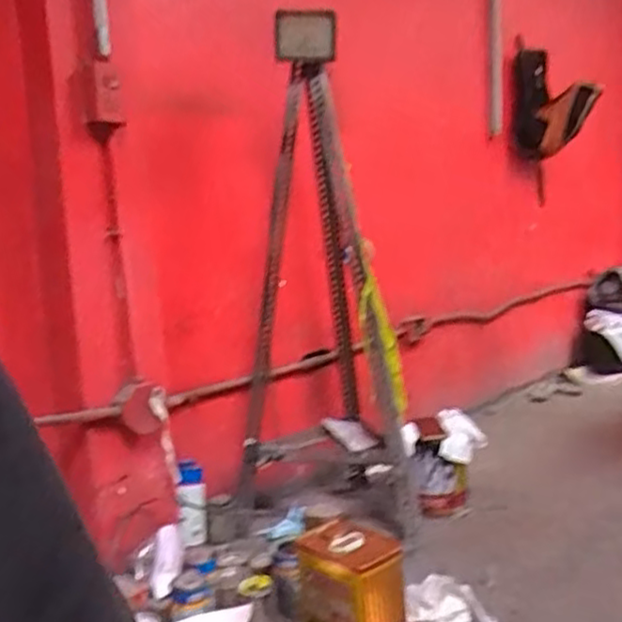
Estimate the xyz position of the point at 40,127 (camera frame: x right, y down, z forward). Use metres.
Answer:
(-0.536, -0.364, 1.407)

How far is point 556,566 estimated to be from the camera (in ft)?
4.965

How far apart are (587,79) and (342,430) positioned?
5.383 ft

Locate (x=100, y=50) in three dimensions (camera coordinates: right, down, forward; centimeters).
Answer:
(-40.6, -50.2, 136.2)

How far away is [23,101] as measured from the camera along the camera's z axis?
1414 millimetres

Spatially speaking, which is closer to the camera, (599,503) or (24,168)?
(24,168)

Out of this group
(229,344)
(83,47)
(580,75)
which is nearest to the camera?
(83,47)

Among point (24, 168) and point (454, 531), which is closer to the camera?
point (24, 168)

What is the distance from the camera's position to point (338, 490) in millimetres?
2024

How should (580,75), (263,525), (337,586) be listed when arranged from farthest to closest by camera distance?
(580,75)
(263,525)
(337,586)

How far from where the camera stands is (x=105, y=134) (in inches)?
54.70

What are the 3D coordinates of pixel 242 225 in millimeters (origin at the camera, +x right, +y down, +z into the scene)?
(-169, -212, 1762)

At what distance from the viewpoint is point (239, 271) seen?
179.9cm

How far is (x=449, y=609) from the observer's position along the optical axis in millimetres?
1271

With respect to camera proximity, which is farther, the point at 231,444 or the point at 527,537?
the point at 231,444

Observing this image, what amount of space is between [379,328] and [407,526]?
45.2cm

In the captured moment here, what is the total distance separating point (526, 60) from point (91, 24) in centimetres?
176.8

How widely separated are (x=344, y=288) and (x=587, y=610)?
3.000 feet

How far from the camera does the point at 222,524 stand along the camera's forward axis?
167.5 centimetres

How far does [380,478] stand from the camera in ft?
6.467

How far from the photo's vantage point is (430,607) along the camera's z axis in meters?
1.297

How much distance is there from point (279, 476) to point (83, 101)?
118.2cm

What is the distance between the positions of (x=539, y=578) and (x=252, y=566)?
1.954 ft
